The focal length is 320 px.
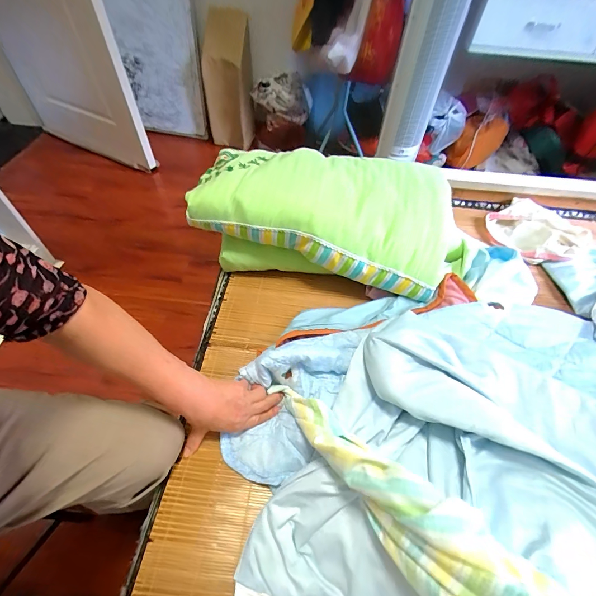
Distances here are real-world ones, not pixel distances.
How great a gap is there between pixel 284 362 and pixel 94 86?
5.067 ft

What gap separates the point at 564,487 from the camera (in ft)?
1.04

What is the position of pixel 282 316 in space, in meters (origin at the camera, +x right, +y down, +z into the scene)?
(-0.032, 0.037, 0.641)

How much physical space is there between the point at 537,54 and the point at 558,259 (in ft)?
2.42

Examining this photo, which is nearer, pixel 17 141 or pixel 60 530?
pixel 60 530

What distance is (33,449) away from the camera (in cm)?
38.3

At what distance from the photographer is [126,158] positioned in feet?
4.94

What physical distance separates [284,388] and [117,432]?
0.25m

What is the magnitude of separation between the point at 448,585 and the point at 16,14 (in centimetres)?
204.8

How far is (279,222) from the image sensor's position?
57.8 centimetres

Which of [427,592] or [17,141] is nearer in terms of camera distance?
[427,592]

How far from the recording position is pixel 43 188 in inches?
67.57

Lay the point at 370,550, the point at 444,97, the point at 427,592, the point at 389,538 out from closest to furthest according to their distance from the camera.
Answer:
the point at 427,592 → the point at 389,538 → the point at 370,550 → the point at 444,97

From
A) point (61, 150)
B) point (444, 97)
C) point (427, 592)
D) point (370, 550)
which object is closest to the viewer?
point (427, 592)

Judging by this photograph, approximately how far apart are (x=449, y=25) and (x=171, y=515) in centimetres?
135.5

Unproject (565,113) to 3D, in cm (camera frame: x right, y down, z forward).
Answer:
(109.7, -75.6, 130.2)

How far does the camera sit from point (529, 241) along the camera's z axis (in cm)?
72.4

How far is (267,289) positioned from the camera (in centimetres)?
66.9

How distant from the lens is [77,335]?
34.2 centimetres

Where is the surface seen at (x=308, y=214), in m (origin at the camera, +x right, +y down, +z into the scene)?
(0.020, -0.153, 0.581)

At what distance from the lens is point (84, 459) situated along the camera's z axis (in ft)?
1.30

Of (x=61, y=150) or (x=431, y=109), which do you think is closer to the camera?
(x=431, y=109)

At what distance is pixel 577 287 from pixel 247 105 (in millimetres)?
1525
